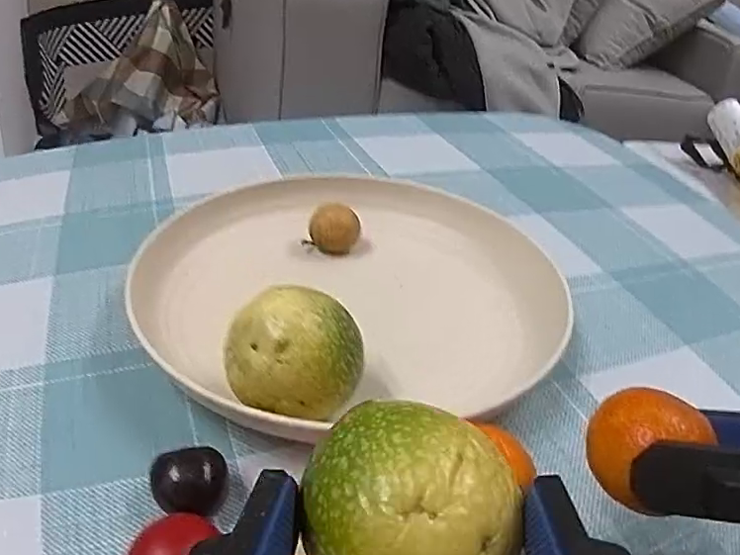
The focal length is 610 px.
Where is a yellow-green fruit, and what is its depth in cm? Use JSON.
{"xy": [407, 493], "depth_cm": 11.1}
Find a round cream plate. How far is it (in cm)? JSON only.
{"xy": [462, 310], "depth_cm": 28.9}
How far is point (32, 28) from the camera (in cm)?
115.2
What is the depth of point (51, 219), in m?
0.326
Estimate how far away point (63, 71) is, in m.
1.279
